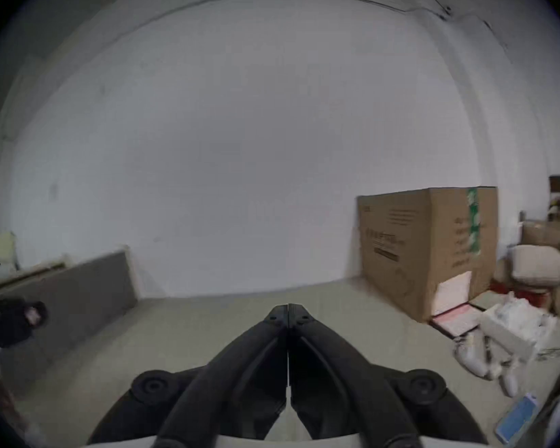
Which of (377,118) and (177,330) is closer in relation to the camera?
(177,330)

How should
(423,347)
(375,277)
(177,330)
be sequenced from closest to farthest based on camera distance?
(423,347)
(177,330)
(375,277)

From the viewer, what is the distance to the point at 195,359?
516 mm

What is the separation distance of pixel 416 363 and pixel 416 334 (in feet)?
0.48

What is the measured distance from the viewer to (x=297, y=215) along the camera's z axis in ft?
3.59

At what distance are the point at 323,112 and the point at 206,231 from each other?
1.02m

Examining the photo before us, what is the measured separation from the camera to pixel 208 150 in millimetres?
1049

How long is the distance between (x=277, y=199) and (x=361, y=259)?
635 mm

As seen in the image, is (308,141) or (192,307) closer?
(192,307)

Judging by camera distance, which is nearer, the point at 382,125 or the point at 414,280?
the point at 414,280

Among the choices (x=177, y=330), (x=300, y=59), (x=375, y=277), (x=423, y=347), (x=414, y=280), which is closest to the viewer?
(x=423, y=347)

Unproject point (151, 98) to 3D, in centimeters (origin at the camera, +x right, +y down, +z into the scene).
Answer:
(-93.8, -91.4, 100.3)

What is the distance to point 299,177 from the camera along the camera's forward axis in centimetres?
108.1

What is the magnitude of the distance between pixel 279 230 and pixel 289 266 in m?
0.22

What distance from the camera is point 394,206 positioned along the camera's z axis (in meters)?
0.72

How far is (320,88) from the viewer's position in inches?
41.16

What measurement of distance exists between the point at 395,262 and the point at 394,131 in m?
0.92

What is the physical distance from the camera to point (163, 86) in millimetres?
1002

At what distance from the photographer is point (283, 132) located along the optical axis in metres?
1.06

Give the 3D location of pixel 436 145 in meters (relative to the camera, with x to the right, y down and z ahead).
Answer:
(1.212, -0.615, 1.091)

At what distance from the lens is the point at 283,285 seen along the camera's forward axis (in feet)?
3.66

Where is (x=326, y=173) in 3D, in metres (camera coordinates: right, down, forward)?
(0.268, -0.296, 1.085)

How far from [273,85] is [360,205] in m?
0.94
